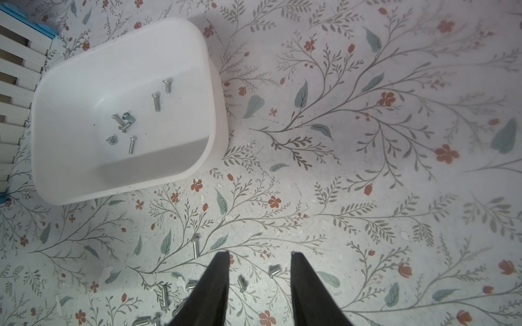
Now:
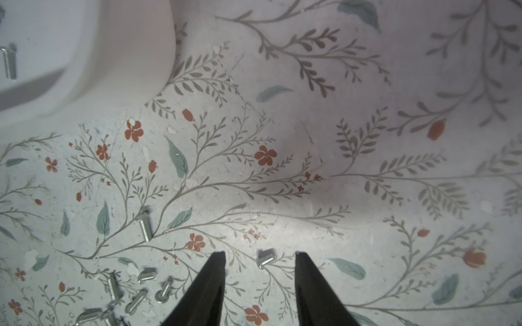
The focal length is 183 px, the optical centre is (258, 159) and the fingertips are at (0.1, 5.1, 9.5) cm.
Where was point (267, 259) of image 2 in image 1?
[275, 271]
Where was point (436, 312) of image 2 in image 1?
[389, 313]
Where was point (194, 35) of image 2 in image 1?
[237, 136]
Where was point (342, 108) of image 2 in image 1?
[316, 176]
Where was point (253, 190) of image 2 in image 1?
[266, 223]
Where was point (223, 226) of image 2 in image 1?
[247, 247]
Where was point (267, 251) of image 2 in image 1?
[275, 266]
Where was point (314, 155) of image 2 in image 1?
[303, 202]
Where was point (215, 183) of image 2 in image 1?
[243, 218]
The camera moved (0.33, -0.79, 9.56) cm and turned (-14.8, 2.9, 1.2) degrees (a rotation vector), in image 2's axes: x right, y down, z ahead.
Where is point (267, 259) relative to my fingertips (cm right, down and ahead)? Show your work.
Match in image 1: (275, 271)
Lens distortion: small
Corrected for the turn = (275, 271) rotated by (14.8, -2.9, -1.2) degrees = (266, 213)
Parallax in y = 213 − 259 = -46 px
Pixels from centre = 213 − 159 = 54 px
Depth = (focal length × move down − pixels from centre × move ahead) / parallax = (183 × (-0.79) − 54 × 9.56) / (-46) = (-144.57 − 516.24) / (-46) = -660.81 / (-46) = 14.4 cm
Right of the camera ≈ 0.7 cm
Down from the camera ≈ 7.4 cm
Offset = (right, down, depth) − fingertips = (0.7, 7.4, 14.4) − (0.1, 5.1, 9.5) = (0.6, 2.3, 4.9) cm
Is that point where the fingertips would close? no
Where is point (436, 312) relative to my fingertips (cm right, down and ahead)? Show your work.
Match in image 1: (389, 313)
Lens distortion: small
Corrected for the turn = (389, 313) rotated by (14.8, -2.9, -1.2) degrees = (360, 240)
Parallax in x = 360 − 436 = -76 px
Pixels from centre = 360 − 258 = 102 px
Depth = (focal length × move right − pixels from centre × move ahead) / parallax = (183 × 0.33 − 102 × 9.56) / (-76) = (60.39 − 975.12) / (-76) = -914.73 / (-76) = 12.0 cm
Right of the camera ≈ 11.7 cm
Down from the camera ≈ 9.4 cm
Offset = (right, down, depth) − fingertips = (11.7, 9.4, 12.0) − (0.1, 5.1, 9.5) = (11.6, 4.3, 2.5) cm
Is that point where the fingertips would close? no
